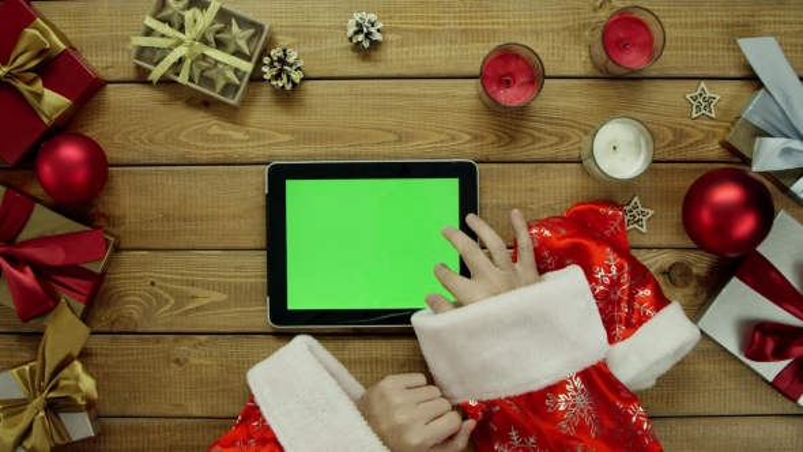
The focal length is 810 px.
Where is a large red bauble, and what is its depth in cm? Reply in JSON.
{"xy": [728, 211], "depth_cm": 88.3}
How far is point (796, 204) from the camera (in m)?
0.970
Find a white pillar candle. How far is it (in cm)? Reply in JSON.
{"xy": [618, 150], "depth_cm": 93.5}
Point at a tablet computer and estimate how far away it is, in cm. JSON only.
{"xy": [361, 237], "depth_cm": 94.3}
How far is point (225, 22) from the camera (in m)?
0.954
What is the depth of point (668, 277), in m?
0.969
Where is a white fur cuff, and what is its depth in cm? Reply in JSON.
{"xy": [513, 339], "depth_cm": 82.4}
